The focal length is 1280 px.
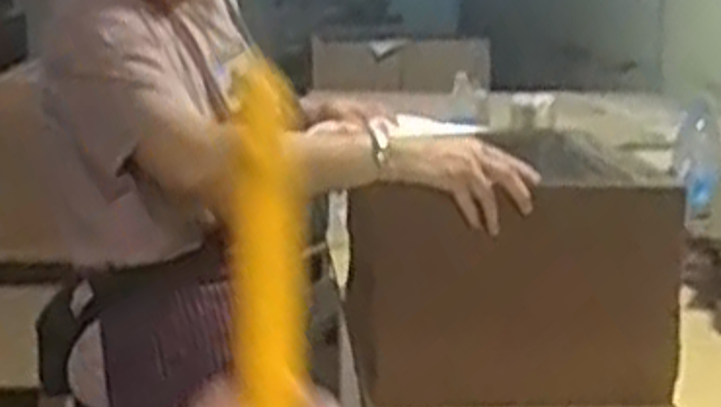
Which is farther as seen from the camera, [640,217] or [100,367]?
[100,367]

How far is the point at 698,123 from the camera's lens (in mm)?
2522

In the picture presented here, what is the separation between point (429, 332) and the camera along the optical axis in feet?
4.63

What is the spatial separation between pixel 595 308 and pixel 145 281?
0.54 meters

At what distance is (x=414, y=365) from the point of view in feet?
4.67

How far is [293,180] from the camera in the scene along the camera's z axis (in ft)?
4.30

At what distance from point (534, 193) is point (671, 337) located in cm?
25.8

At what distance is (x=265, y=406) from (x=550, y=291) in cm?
102.0

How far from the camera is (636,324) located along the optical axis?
1.46m

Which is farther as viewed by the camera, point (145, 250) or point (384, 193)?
point (145, 250)

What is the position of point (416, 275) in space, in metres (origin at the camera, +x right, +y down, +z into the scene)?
(0.060, 0.078, 1.379)

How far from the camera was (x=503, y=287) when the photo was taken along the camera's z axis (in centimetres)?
141.1

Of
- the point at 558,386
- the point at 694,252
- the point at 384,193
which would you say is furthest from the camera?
the point at 694,252

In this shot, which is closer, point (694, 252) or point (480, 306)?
point (480, 306)

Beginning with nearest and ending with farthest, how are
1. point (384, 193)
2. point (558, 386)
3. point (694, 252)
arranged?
point (384, 193), point (558, 386), point (694, 252)

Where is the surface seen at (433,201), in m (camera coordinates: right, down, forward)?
(0.078, -0.002, 1.358)

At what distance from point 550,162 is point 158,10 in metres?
0.59

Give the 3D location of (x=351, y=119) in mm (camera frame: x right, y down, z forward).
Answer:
(-11, -110, 1684)

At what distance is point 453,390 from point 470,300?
119mm

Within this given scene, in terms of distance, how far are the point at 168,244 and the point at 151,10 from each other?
26.9 cm

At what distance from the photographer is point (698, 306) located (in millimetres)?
1833

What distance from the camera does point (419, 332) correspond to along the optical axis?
1.39 m

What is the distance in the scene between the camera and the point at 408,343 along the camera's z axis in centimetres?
139.8
